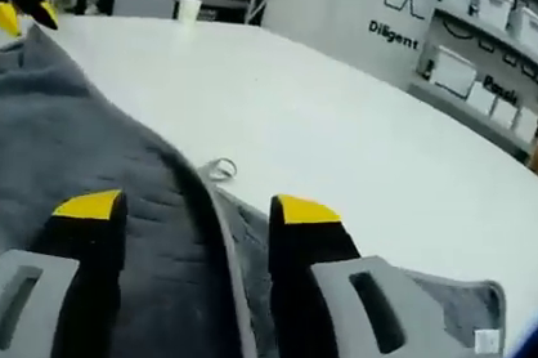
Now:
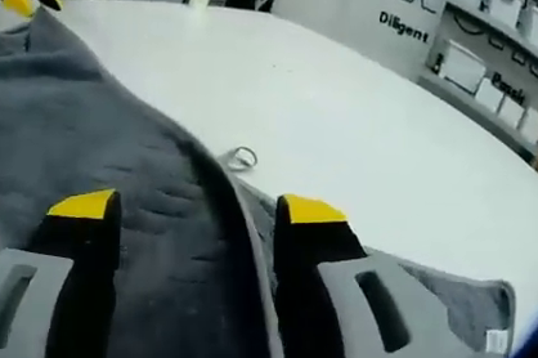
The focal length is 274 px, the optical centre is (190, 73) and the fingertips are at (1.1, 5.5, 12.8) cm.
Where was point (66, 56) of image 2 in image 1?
[55, 72]
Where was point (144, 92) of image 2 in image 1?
[130, 107]
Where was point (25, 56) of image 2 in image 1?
[18, 73]
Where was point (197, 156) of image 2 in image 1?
[179, 167]
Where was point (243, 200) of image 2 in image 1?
[220, 208]
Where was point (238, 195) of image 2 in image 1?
[215, 203]
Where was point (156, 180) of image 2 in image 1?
[141, 189]
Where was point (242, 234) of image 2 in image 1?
[218, 238]
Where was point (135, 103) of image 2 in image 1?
[121, 118]
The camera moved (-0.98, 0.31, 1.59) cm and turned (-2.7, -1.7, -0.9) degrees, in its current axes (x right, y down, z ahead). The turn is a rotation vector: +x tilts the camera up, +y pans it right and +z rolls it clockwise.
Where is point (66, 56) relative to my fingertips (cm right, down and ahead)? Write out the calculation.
Same point in image 1: (55, 72)
Lens distortion: too large to triangulate
Depth ≈ 27.5 cm
Right of the camera ≈ -13.4 cm
Down from the camera ≈ -1.9 cm
From the fingertips = (right, down, depth) - fingertips = (-13.4, -1.9, 27.5) - (1.1, 5.5, 12.8) = (-14.5, -7.4, 14.7) cm
Between the fingers? no
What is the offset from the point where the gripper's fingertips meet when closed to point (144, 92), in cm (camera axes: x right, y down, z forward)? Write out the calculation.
Same point in image 1: (130, 107)
Lens distortion: small
With the camera's turn undone = (130, 107) rotated by (2.7, 1.7, 0.9) degrees = (138, 93)
Parallax in x = 138 - 144 = -6 px, too small to triangulate
Depth ≈ 30.8 cm
Right of the camera = (x - centre x) · depth / focal length = (144 - 190) · 30.8 / 274 = -5.2 cm
Down from the camera = (y - centre y) · depth / focal length = (92 - 73) · 30.8 / 274 = 2.1 cm
From the fingertips = (right, down, depth) - fingertips = (-5.2, 2.1, 30.8) - (1.1, 5.5, 12.8) = (-6.3, -3.4, 18.0) cm
Between the fingers? no
